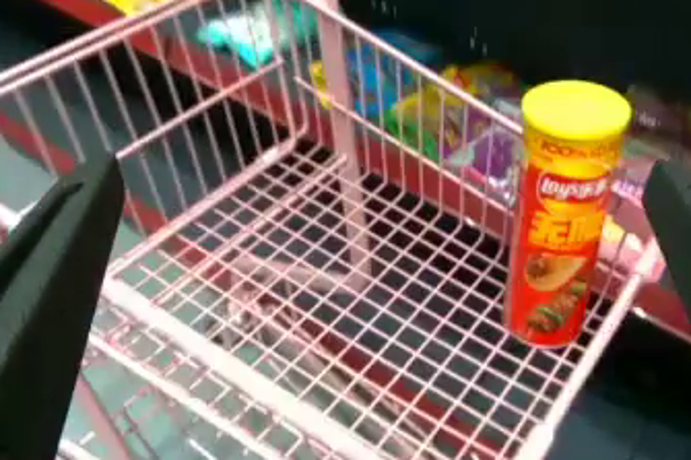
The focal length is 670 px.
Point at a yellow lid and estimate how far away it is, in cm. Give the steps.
Pixel: (574, 110)
Edges: (522, 111), (630, 111)
Span in pixels = 630 - 522 = 108 px
True span ≈ 6.9 cm
Depth = focal length × true span / span in pixels = 670 × 6.9 / 108 = 42.8 cm
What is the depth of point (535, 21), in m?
0.960
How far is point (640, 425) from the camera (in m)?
1.048
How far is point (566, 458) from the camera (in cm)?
101.4
